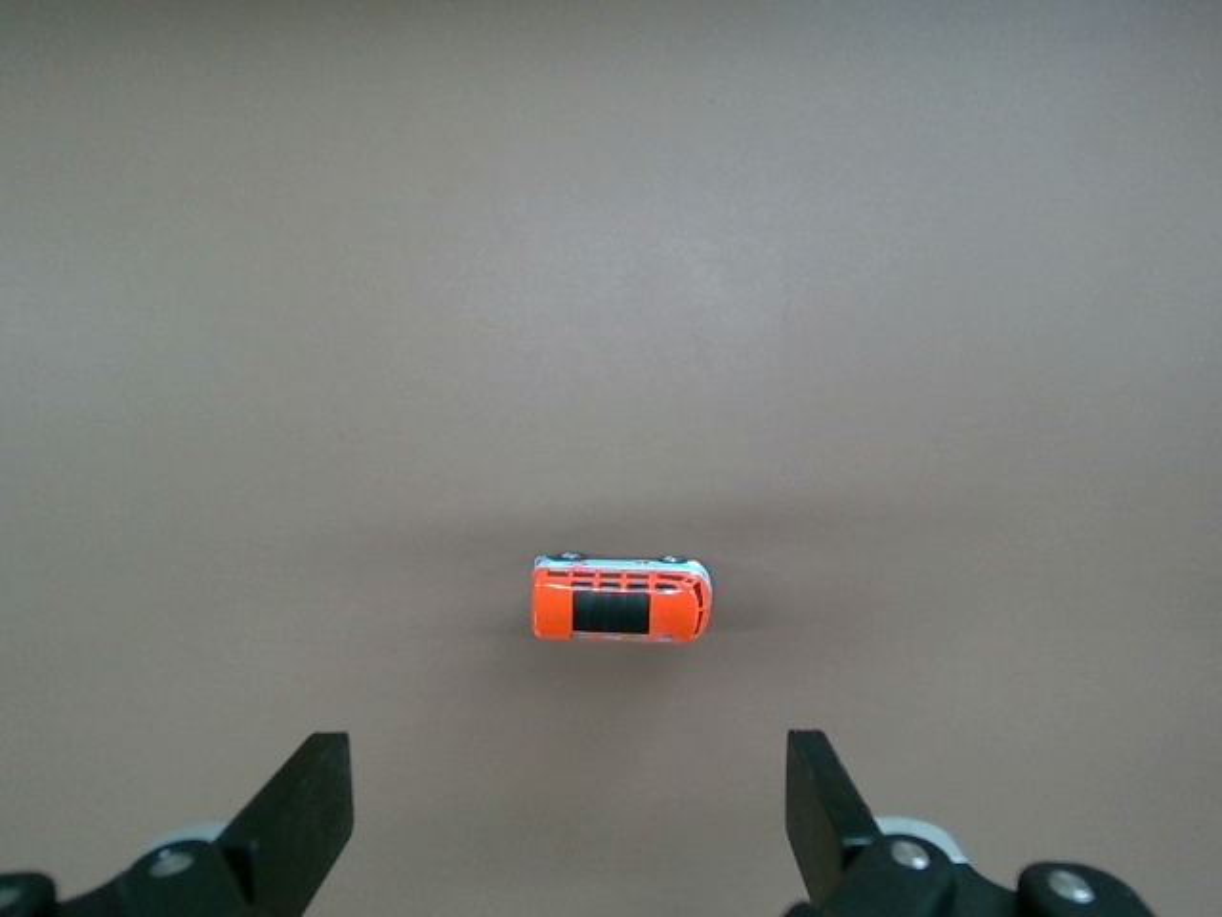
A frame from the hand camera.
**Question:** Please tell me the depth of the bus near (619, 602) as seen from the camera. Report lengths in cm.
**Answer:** 48 cm

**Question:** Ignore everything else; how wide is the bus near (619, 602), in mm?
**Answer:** 53 mm

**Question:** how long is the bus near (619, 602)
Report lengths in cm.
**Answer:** 12 cm

